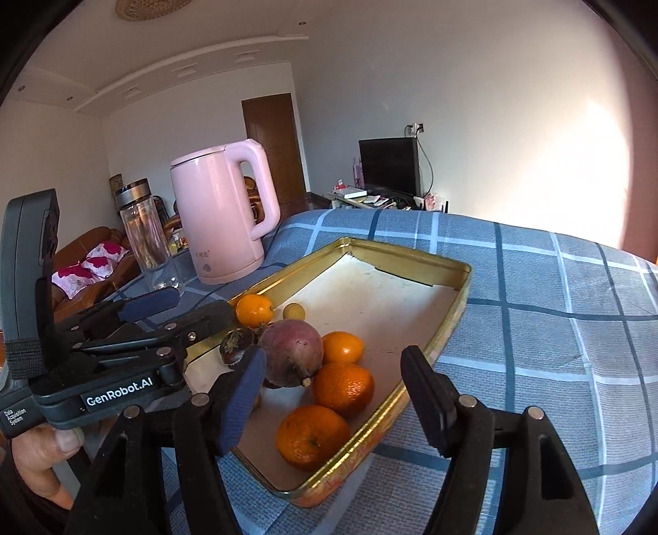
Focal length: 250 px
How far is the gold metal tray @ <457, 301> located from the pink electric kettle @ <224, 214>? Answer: 35.0 cm
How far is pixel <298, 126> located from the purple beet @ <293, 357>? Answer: 464.4 cm
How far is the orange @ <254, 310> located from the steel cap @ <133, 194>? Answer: 28.3 cm
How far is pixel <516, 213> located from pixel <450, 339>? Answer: 129.9 cm
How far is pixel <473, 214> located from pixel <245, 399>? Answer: 166.8 cm
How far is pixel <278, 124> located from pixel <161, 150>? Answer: 205.0 cm
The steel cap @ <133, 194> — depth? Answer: 28.3 cm
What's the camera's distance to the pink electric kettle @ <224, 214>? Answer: 36.9 cm
